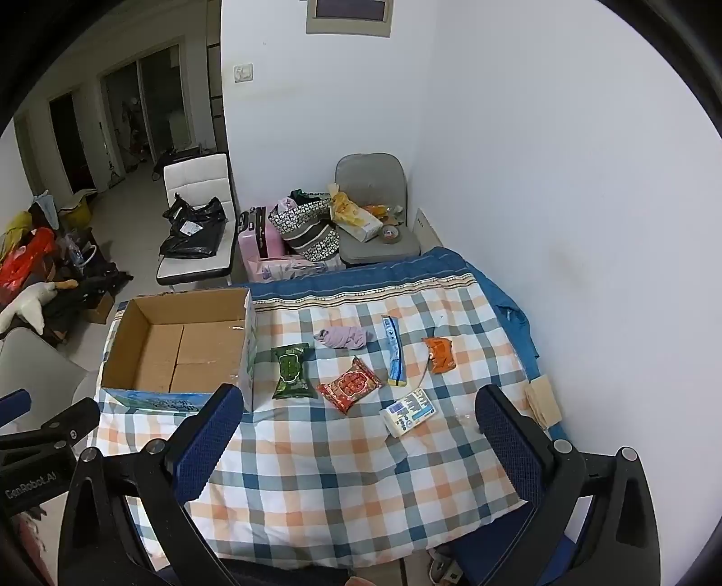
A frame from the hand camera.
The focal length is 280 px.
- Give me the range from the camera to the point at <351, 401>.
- 0.514 m.
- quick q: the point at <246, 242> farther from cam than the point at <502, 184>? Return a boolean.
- True
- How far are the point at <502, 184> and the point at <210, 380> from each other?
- 0.937 m.
